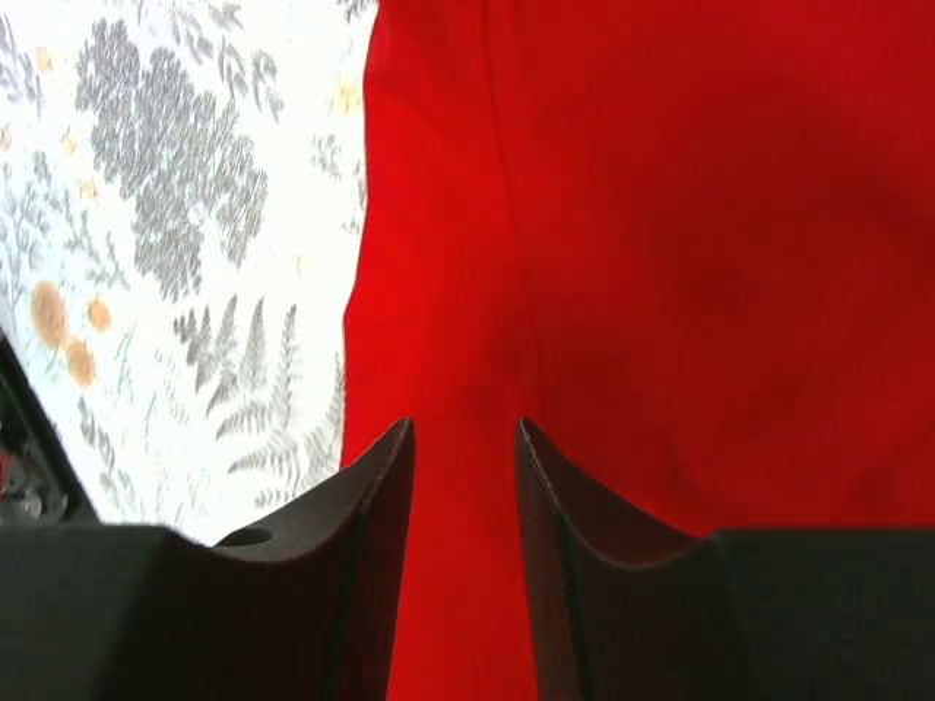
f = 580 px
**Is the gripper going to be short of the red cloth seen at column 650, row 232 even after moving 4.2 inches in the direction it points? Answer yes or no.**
No

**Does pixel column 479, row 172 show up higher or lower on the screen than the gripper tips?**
Higher

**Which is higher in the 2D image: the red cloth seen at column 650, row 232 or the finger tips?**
The red cloth seen at column 650, row 232

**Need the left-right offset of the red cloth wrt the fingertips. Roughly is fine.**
2 inches right

